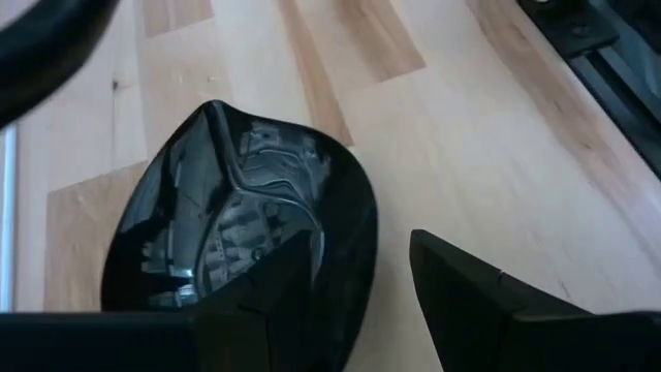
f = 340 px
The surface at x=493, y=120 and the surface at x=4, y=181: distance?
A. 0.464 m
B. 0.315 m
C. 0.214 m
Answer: C
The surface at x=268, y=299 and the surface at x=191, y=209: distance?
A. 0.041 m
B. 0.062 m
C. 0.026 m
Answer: B
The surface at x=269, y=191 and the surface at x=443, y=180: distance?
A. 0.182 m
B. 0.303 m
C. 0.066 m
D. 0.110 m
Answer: C
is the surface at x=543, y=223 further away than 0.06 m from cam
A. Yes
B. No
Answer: A
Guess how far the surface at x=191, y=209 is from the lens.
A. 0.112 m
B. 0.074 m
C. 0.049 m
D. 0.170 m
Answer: A
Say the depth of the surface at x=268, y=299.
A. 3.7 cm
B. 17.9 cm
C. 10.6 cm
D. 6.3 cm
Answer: D
